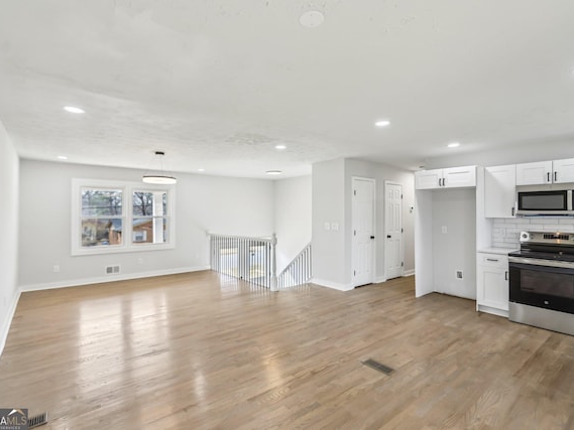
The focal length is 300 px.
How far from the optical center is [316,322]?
4.16 m

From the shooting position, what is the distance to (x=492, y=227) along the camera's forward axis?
16.1 ft

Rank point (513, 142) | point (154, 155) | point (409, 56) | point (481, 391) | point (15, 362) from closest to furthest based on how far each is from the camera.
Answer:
1. point (409, 56)
2. point (481, 391)
3. point (15, 362)
4. point (513, 142)
5. point (154, 155)

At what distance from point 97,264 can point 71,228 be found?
0.94m

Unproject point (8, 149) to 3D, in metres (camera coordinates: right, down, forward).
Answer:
(-3.79, -0.89, 4.13)

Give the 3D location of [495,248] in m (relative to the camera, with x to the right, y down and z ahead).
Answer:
(3.28, 0.52, 4.79)

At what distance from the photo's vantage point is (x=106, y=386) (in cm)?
267

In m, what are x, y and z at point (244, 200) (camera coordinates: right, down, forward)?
(-1.25, -0.42, 8.96)

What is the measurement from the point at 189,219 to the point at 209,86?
5.88 meters

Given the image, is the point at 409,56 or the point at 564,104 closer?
the point at 409,56

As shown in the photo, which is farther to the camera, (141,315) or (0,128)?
(141,315)

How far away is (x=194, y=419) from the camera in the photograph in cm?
223

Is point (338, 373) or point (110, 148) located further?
point (110, 148)

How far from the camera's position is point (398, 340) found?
141 inches

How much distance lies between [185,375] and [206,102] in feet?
8.45

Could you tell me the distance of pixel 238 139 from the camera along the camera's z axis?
4296mm

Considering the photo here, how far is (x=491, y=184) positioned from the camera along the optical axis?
461 cm

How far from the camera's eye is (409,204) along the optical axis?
292 inches

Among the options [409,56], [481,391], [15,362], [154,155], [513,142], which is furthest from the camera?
[154,155]

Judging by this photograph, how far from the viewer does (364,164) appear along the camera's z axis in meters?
6.19

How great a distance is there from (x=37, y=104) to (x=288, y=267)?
568cm

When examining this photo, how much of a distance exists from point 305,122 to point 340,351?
259 centimetres

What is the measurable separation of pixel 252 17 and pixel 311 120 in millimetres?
1866
